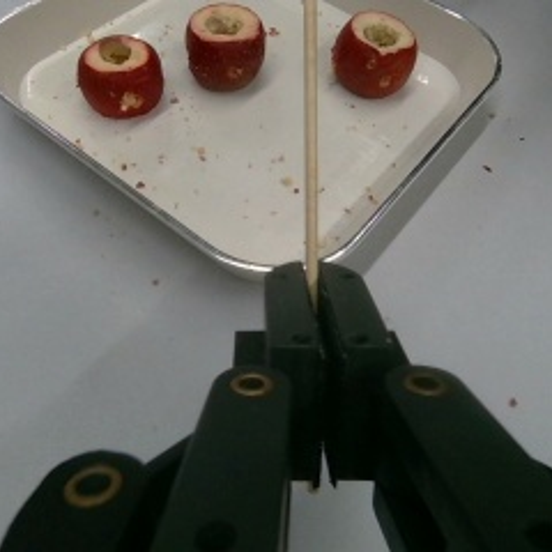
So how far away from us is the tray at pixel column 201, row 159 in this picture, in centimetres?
The tray at pixel column 201, row 159 sits about 17.1 centimetres away.
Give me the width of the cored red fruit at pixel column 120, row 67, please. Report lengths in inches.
Looks like 1.1 inches.
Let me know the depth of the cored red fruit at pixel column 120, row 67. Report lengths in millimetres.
Somewhere near 165 millimetres.
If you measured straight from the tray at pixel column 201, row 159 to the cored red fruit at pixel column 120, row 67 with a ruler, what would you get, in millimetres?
About 40 millimetres, straight-line.
